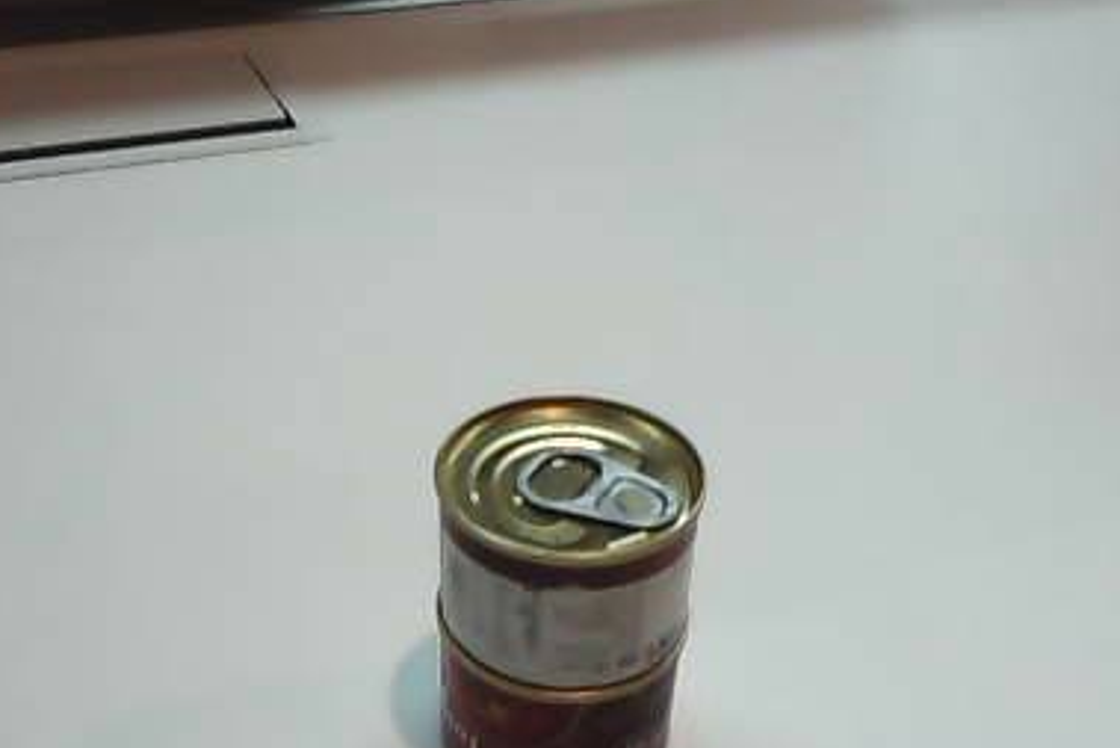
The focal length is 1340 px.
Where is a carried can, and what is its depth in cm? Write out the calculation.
Location: (565, 495)
Edges: (438, 604), (687, 604)
Apparent size = 687 - 438 = 249 px
True size ≈ 5.0 cm
Depth = focal length · true size / apparent size = 1340 · 5.0 / 249 = 26.9 cm
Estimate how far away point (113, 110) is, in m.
0.593
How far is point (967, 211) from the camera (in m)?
0.532
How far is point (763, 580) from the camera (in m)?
0.350
